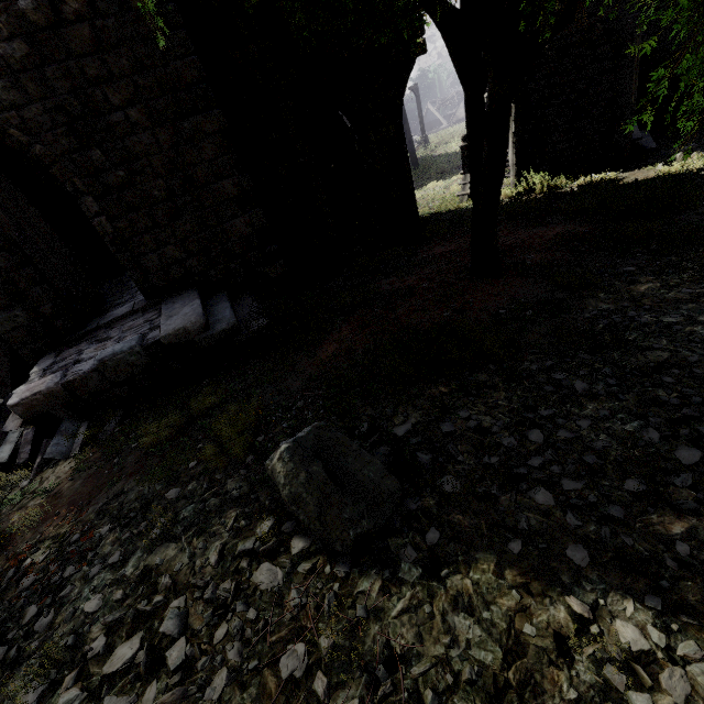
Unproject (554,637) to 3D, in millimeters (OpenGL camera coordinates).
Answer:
(1215, -1709, -2107)

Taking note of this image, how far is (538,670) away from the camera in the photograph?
2.01 metres

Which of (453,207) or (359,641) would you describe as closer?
(359,641)

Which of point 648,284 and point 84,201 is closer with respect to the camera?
point 648,284

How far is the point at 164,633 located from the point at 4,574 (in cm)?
261

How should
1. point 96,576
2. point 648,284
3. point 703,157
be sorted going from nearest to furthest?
1. point 96,576
2. point 648,284
3. point 703,157

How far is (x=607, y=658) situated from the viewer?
1.96 meters

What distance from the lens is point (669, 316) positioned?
4.38 metres

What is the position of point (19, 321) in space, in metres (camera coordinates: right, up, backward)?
(-6.95, 0.63, -7.35)

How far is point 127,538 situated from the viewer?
12.3 feet

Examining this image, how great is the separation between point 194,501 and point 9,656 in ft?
5.70

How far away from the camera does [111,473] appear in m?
4.93

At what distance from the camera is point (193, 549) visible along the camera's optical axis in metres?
3.40

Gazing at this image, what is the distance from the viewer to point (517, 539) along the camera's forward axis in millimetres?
2627

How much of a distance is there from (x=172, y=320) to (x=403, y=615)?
6.38 metres

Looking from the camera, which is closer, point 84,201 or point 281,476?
point 281,476

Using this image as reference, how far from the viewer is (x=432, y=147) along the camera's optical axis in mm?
29297

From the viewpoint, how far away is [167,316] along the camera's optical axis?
7.16 metres

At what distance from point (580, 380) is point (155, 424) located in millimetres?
6104

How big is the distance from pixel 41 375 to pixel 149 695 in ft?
21.0

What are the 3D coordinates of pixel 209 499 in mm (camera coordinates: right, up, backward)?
(-1583, -1644, -3912)

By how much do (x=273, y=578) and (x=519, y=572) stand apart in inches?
74.4

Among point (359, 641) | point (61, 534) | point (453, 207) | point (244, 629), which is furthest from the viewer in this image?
point (453, 207)
